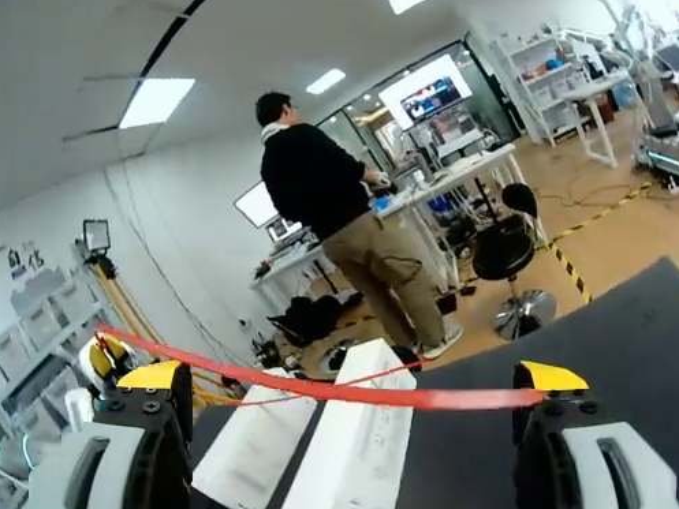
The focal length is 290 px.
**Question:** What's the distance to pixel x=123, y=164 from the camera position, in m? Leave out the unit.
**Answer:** 2.37

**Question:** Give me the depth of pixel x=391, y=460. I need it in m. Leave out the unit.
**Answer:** 0.28

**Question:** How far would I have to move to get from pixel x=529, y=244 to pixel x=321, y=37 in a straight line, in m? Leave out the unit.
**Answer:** 3.06

